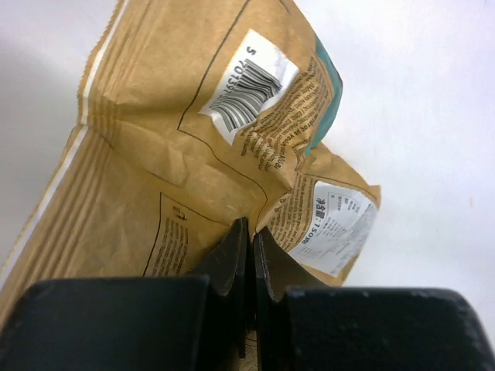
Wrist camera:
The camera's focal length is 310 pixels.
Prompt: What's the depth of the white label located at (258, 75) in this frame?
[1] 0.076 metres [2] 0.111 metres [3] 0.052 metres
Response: [2]

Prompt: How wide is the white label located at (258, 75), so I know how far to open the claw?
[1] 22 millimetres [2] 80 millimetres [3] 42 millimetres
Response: [1]

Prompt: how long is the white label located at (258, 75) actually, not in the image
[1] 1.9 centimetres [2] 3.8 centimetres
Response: [2]

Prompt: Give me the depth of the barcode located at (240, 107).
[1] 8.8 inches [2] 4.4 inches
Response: [2]

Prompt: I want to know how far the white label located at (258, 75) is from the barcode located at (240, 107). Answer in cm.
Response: 1.4 centimetres

